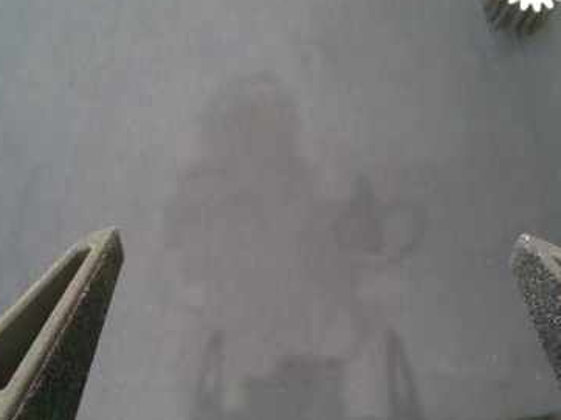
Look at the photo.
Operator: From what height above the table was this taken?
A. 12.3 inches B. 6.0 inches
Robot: A.
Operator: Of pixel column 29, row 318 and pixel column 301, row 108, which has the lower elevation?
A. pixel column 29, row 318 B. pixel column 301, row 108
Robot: B.
